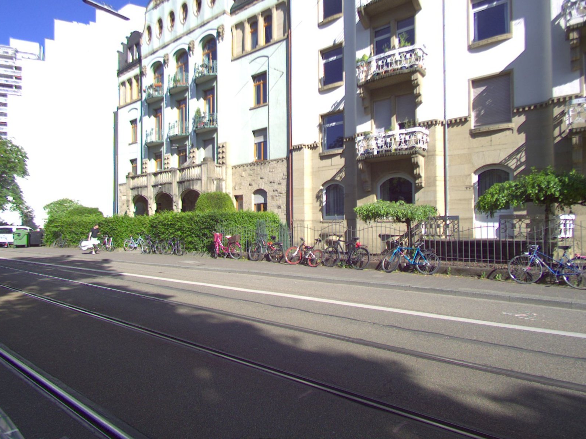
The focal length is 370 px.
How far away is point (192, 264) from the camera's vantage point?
1432cm

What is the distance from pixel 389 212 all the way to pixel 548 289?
5285mm

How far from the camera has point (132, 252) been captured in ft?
68.7

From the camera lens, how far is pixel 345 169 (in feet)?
62.6

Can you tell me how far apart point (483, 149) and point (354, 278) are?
9.17 meters

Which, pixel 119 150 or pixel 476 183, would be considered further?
pixel 119 150

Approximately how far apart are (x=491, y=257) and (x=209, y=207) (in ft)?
39.8

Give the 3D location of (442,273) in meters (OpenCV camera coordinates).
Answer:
(4.14, 1.47, 10.41)

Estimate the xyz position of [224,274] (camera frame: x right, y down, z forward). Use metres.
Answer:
(-2.19, 1.71, 11.50)

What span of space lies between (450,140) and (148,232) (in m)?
15.4

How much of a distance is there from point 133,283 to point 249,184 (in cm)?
1379

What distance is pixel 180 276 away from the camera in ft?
37.2

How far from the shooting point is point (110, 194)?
37.8 metres

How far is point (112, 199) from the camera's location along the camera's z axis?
124 feet

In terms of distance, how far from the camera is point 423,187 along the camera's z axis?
16423 millimetres

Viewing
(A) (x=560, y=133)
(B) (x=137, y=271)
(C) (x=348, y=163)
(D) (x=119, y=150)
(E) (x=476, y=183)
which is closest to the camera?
(B) (x=137, y=271)

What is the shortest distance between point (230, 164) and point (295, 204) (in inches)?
234

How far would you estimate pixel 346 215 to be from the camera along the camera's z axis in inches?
749

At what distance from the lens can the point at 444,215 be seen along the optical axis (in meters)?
16.2

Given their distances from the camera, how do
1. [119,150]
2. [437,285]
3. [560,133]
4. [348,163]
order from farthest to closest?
1. [119,150]
2. [348,163]
3. [560,133]
4. [437,285]

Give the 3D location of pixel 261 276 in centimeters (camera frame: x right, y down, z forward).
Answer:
(-99, 170, 1119)

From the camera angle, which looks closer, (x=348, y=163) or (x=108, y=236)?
(x=348, y=163)

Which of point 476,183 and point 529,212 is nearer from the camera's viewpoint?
point 529,212
